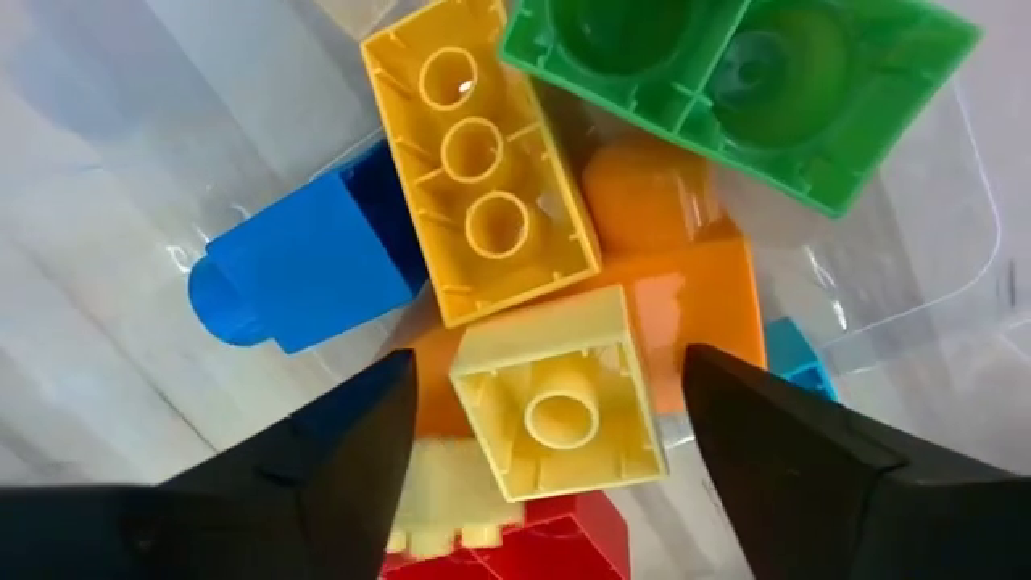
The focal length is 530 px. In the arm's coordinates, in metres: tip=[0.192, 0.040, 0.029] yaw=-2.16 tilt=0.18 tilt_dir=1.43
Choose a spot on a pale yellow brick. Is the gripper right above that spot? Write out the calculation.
Pale yellow brick: at (554, 410)
Spot straight below the gripper: (564, 377)
Gap right in the picture ≈ -0.001 m
Gap up in the picture ≈ 0.001 m
Picture right, in the arm's axes = (cos(yaw), sin(yaw)) = (cos(-2.16), sin(-2.16)) = (-0.556, -0.831)
Picture up, in the arm's axes = (-sin(yaw), cos(yaw)) = (0.831, -0.556)
Move = gap right · picture right + gap up · picture up = -0.001 · (-0.556, -0.831) + 0.001 · (0.831, -0.556) = (0.001, 0.000) m
New position = tip + move = (0.192, 0.040) + (0.001, 0.000) = (0.193, 0.040) m
Distance to move = √(0.001² + 0.000²) = 0.001 m
Lined up (within 0.02 m)? 0.001 < 0.02, so yes
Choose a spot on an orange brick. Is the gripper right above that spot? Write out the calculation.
Orange brick: at (685, 265)
Spot straight below the gripper: (564, 377)
Gap right in the picture ≈ 0.022 m
Gap up in the picture ≈ 0.023 m
Picture right, in the arm's axes = (cos(yaw), sin(yaw)) = (cos(-2.16), sin(-2.16)) = (-0.556, -0.831)
Picture up, in the arm's axes = (-sin(yaw), cos(yaw)) = (0.831, -0.556)
Move = gap right · picture right + gap up · picture up = 0.022 · (-0.556, -0.831) + 0.023 · (0.831, -0.556) = (0.007, -0.031) m
New position = tip + move = (0.192, 0.040) + (0.007, -0.031) = (0.199, 0.009) m
Distance to move = √(0.007² + (-0.031)²) = 0.032 m
Lined up (within 0.02 m)? 0.032 ≥ 0.02, so no
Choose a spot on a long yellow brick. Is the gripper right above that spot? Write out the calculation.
Long yellow brick: at (480, 153)
Spot straight below the gripper: (564, 377)
Gap right in the picture ≈ -0.019 m
Gap up in the picture ≈ 0.044 m
Picture right, in the arm's axes = (cos(yaw), sin(yaw)) = (cos(-2.16), sin(-2.16)) = (-0.556, -0.831)
Picture up, in the arm's axes = (-sin(yaw), cos(yaw)) = (0.831, -0.556)
Move = gap right · picture right + gap up · picture up = -0.019 · (-0.556, -0.831) + 0.044 · (0.831, -0.556) = (0.047, -0.009) m
New position = tip + move = (0.192, 0.040) + (0.047, -0.009) = (0.239, 0.031) m
Distance to move = √(0.047² + (-0.009)²) = 0.048 m
Lined up (within 0.02 m)? 0.048 ≥ 0.02, so no
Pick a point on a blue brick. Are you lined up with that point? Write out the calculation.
Blue brick: at (298, 265)
Spot straight below the gripper: (564, 377)
Gap right in the picture ≈ -0.057 m
Gap up in the picture ≈ 0.021 m
Picture right, in the arm's axes = (cos(yaw), sin(yaw)) = (cos(-2.16), sin(-2.16)) = (-0.556, -0.831)
Picture up, in the arm's axes = (-sin(yaw), cos(yaw)) = (0.831, -0.556)
Move = gap right · picture right + gap up · picture up = -0.057 · (-0.556, -0.831) + 0.021 · (0.831, -0.556) = (0.049, 0.036) m
New position = tip + move = (0.192, 0.040) + (0.049, 0.036) = (0.241, 0.076) m
Distance to move = √(0.049² + 0.036²) = 0.061 m
Lined up (within 0.02 m)? 0.061 ≥ 0.02, so no
